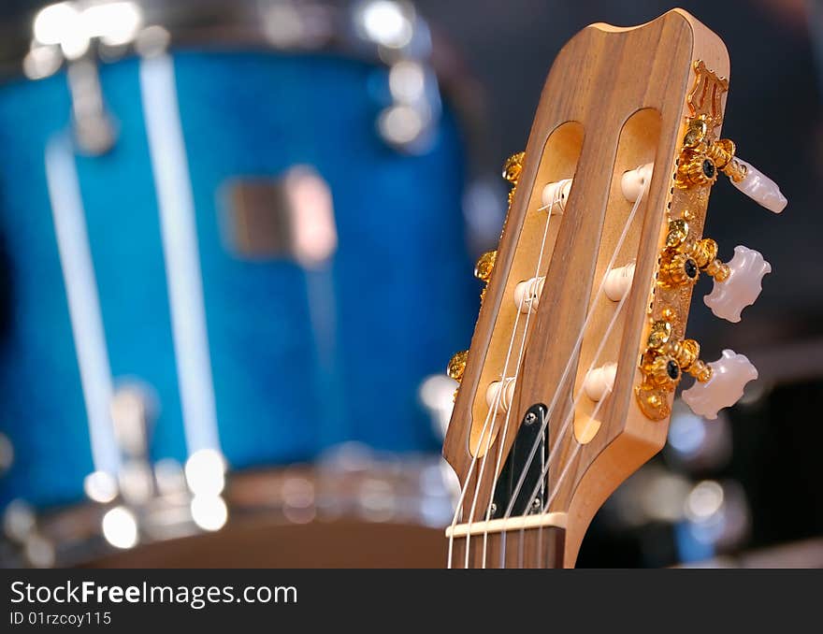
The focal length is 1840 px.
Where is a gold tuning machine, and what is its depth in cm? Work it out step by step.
Position in the image: (667, 368)
Endpoints: (649, 417), (671, 323)
Apparent size = √((671 - 649)² + (417 - 323)²) = 97 px
Physical size ≈ 3.2 cm
Depth = focal length × physical size / apparent size = 1840 × 3.2 / 97 = 60.7 cm
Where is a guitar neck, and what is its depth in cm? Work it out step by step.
Position in the image: (513, 548)
Endpoints: (453, 553), (564, 545)
Apparent size = √((564 - 453)² + (553 - 545)²) = 111 px
Physical size ≈ 3.8 cm
Depth = focal length × physical size / apparent size = 1840 × 3.8 / 111 = 63.0 cm
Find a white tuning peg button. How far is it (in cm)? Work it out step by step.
Position in the image: (738, 284)
Endpoints: (718, 316), (758, 252)
Apparent size = √((758 - 718)² + (316 - 252)²) = 75 px
Physical size ≈ 2.5 cm
Depth = focal length × physical size / apparent size = 1840 × 2.5 / 75 = 61.3 cm
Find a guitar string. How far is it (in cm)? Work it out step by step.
Position in the image: (504, 386)
Endpoints: (465, 566), (557, 187)
Apparent size = √((557 - 465)² + (566 - 187)²) = 390 px
Physical size ≈ 14.1 cm
Depth = focal length × physical size / apparent size = 1840 × 14.1 / 390 = 66.5 cm
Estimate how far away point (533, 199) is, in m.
0.701
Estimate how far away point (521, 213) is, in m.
0.698
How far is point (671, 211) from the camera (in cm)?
62.8
